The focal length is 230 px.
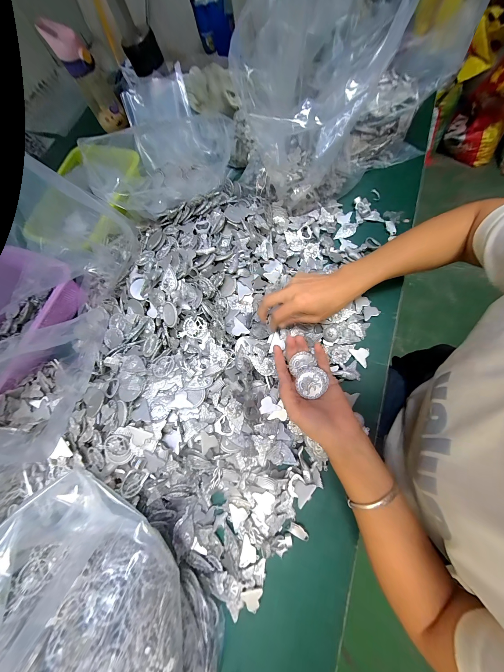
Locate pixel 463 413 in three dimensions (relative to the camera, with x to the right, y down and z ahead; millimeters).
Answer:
(201, 74, 216)

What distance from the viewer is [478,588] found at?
176 mm

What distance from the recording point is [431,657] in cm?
21.4

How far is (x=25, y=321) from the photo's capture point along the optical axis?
19.18 inches

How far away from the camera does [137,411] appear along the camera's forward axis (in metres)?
0.314

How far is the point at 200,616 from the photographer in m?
0.282

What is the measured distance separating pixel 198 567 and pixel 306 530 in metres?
0.158

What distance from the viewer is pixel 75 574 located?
0.807 feet

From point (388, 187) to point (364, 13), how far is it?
0.771 ft

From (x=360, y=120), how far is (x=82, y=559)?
2.490 feet

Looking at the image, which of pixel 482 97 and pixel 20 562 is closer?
pixel 20 562

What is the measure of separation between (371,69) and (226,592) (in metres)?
0.763

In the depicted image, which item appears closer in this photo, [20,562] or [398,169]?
[20,562]

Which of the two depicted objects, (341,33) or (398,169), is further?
(398,169)

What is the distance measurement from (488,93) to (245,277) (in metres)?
1.549

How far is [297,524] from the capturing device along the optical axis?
1.024 feet

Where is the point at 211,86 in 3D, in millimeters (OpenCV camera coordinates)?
(-85, -521, 475)

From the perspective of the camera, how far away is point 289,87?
51.8cm

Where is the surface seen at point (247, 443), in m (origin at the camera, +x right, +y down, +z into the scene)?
(-0.007, 0.155, 0.327)

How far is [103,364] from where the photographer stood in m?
0.355

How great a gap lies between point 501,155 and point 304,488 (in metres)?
1.915

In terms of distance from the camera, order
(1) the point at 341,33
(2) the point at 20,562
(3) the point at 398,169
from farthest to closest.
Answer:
(3) the point at 398,169, (1) the point at 341,33, (2) the point at 20,562

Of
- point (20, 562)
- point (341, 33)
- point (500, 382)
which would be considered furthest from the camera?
point (341, 33)
